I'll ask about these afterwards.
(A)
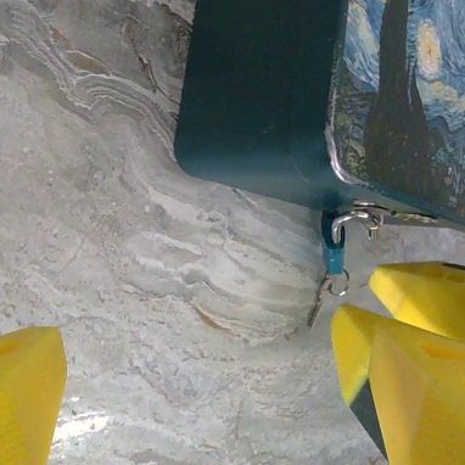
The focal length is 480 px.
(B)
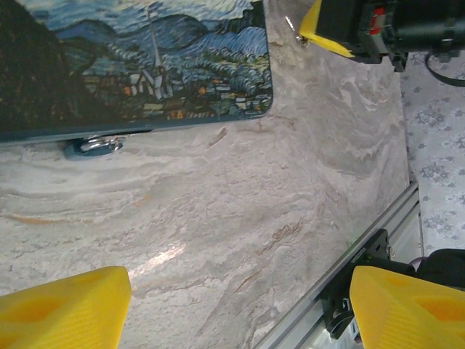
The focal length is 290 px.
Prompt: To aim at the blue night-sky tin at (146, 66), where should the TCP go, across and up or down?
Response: Left by 3.8 cm, up by 6.2 cm

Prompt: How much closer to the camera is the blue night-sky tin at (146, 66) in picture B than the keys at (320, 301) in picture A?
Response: 14.8 cm

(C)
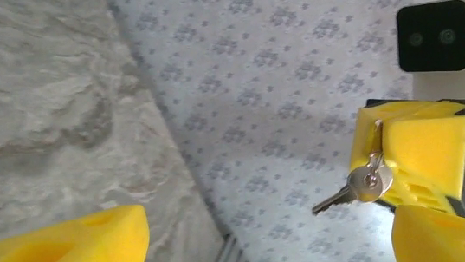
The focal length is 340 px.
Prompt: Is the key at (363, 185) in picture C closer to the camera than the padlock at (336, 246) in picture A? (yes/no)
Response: Yes

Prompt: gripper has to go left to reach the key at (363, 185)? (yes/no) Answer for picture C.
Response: No

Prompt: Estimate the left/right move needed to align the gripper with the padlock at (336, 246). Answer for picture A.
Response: Right by 6.3 cm

